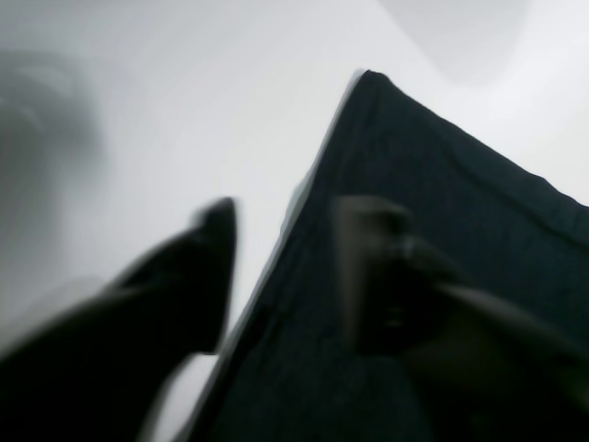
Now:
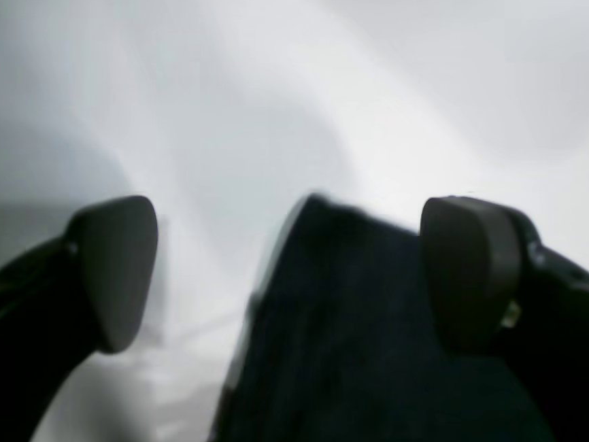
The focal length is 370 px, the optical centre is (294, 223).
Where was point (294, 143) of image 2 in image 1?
[371, 38]
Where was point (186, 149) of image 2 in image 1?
[318, 30]
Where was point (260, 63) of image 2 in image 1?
[356, 3]
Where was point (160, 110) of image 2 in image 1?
[307, 11]
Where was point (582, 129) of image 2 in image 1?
[512, 63]
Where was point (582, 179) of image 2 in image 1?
[513, 84]
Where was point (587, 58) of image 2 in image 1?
[514, 34]
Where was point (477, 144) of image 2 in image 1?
[460, 58]
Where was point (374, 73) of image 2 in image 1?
[410, 18]
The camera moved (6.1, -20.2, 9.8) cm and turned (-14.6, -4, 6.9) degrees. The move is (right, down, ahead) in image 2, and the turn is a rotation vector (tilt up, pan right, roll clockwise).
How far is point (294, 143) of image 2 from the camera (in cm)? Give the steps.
Match in image 1: (371, 38)
Lens distortion: small
With the camera's turn undone = (371, 38) rotated by (14.6, 4, -6.9) degrees = (382, -117)
Shift in y = -117 - 143 = -260 px
Pixels from centre = -117 - 223 = -340 px
Depth = (focal length * move down - pixels from centre * move ahead) / shift = (370 * (-20.2) - (-340) * 9.8) / (-260) = (-7474 - (-3332)) / (-260) = -4142 / (-260) = 15.9 cm
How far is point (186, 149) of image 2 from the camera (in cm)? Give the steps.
Match in image 1: (318, 30)
Lens distortion: small
With the camera's turn undone = (318, 30) rotated by (14.6, 4, -6.9) degrees = (317, -117)
Shift in y = -117 - 149 = -266 px
Pixels from centre = -117 - 223 = -340 px
Depth = (focal length * move down - pixels from centre * move ahead) / shift = (370 * (-20.2) - (-340) * 9.8) / (-266) = (-7474 - (-3332)) / (-266) = -4142 / (-266) = 15.6 cm
